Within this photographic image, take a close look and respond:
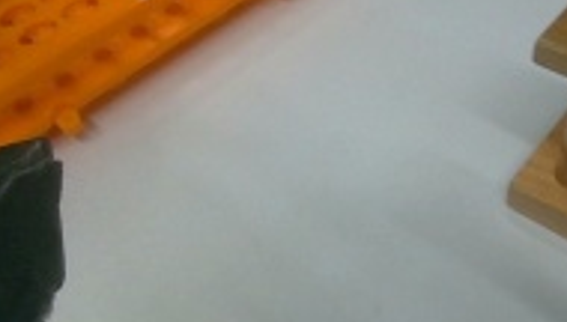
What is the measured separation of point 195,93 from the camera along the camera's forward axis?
12.66 inches

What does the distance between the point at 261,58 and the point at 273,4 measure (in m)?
0.044

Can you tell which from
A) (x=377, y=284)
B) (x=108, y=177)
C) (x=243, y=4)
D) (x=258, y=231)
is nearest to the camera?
(x=377, y=284)

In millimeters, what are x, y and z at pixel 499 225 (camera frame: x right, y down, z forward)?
(83, 25, 247)

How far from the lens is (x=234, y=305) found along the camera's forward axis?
244 mm

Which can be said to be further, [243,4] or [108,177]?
[243,4]

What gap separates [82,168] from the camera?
11.87 inches

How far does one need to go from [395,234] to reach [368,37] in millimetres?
119

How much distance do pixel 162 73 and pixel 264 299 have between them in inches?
5.68

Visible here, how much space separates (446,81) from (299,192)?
8.9cm

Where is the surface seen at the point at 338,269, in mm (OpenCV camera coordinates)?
(21, 41, 247)

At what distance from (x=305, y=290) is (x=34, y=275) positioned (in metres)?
0.170

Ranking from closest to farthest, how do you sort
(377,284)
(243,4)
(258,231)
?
(377,284) → (258,231) → (243,4)

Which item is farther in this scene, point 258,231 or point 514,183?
point 258,231

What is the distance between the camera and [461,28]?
0.322 meters

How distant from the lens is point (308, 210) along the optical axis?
26.6cm

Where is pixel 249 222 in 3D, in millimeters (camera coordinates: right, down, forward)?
(-14, 25, 268)

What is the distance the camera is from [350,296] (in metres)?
0.239

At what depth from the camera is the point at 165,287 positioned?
25.4 cm

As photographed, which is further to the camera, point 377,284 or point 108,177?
point 108,177

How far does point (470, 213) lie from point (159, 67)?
0.177 m

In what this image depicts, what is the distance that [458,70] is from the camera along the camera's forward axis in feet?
0.996

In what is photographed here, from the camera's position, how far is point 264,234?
0.860ft
